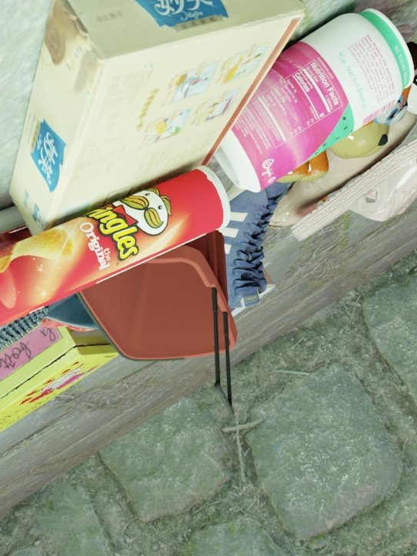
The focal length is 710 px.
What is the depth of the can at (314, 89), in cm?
59.5
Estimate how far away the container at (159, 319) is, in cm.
61.5
